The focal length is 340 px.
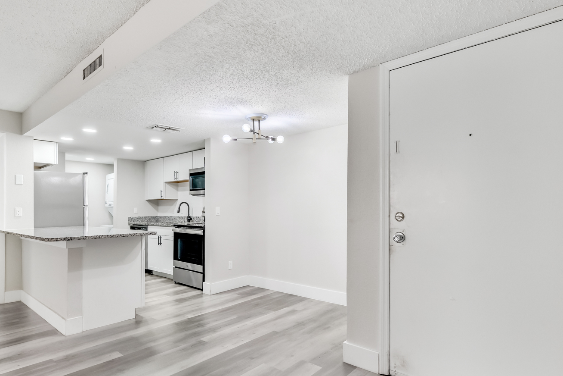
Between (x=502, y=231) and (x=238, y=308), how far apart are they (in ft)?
9.25

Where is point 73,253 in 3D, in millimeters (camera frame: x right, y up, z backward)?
(-1925, -605, -2974)

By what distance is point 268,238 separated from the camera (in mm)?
4893

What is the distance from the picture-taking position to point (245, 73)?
8.50 ft

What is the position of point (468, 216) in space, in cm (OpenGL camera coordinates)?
(111, -18, -209)

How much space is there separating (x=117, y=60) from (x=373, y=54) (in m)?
1.75

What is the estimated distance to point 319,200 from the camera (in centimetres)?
440

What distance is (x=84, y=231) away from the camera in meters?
3.35

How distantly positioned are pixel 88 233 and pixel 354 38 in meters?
2.78

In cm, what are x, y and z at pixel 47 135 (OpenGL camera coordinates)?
(-310, 68, -436)

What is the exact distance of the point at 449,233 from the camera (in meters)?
2.15

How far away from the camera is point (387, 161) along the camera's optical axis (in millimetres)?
2432

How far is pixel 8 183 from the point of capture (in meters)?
4.01

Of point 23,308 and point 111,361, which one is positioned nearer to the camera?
point 111,361

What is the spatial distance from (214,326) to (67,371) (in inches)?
51.3

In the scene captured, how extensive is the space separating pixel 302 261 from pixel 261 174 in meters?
1.41

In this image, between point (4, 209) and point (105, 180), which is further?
point (105, 180)

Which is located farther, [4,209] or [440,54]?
[4,209]

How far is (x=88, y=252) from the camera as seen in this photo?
3.10 metres

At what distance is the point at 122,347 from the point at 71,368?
0.43 meters

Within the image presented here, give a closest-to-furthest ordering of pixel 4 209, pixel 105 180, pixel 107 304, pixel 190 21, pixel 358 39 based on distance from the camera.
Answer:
pixel 190 21
pixel 358 39
pixel 107 304
pixel 4 209
pixel 105 180

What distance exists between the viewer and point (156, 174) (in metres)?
6.52

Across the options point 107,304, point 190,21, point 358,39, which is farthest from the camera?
point 107,304
